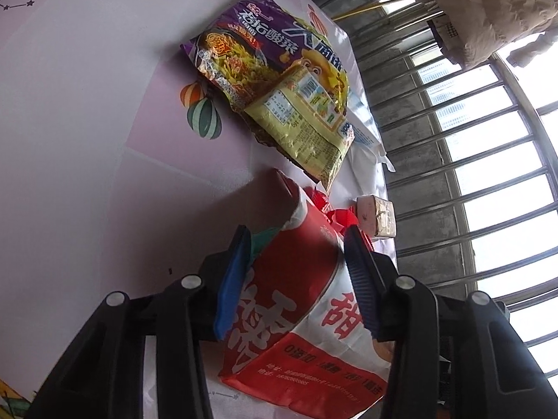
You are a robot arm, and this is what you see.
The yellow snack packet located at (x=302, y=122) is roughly 8.7 cm across.
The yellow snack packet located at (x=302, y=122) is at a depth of 21.9 cm.
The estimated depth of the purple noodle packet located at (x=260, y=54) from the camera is 24.0 cm.
